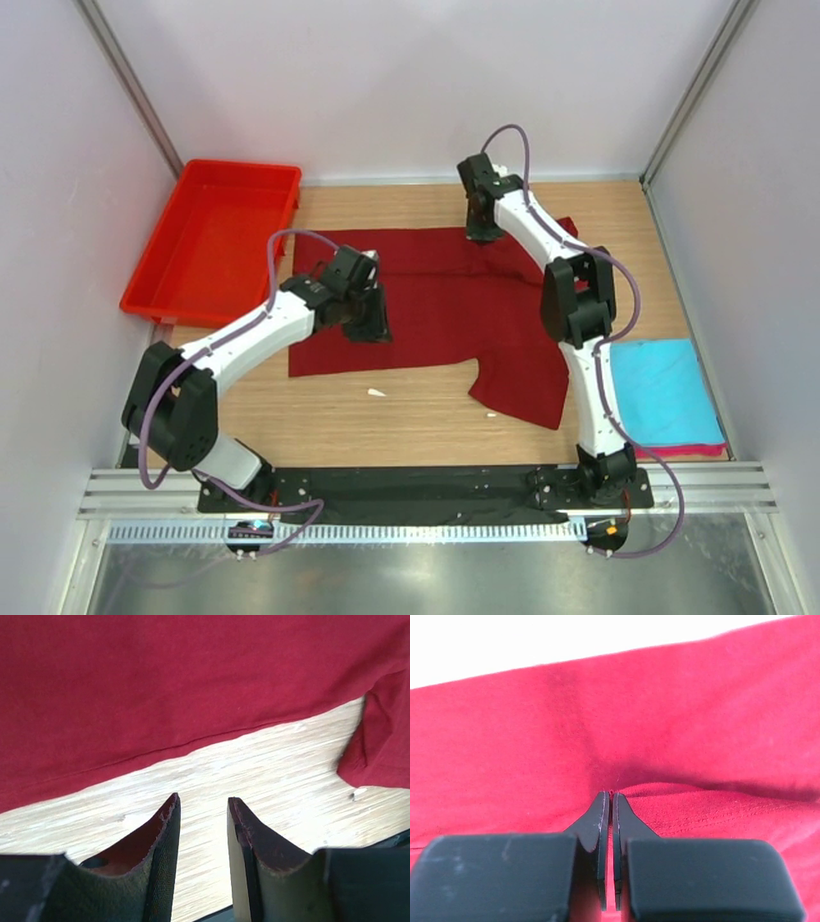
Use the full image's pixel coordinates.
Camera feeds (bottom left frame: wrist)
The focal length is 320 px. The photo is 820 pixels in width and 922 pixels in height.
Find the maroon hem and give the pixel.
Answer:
[182, 749]

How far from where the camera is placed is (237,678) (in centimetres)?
22.4

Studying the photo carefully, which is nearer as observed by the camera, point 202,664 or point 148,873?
point 148,873

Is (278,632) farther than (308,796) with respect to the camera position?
No

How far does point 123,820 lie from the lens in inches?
9.70

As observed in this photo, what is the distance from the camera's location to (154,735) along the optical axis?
222 millimetres

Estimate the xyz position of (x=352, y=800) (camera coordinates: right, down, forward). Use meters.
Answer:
(0.157, 0.035, 0.341)

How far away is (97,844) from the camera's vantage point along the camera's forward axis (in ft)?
0.81

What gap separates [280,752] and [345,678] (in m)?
0.08

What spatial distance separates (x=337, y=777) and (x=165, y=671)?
0.20m

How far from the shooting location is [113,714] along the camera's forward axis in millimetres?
204

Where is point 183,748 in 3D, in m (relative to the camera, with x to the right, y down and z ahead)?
(-0.015, -0.015, 0.235)

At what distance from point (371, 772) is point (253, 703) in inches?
6.61

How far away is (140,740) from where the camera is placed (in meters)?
0.22

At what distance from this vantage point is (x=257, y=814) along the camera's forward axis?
297 millimetres

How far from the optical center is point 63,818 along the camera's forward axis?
0.23 m

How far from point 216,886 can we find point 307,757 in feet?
0.51
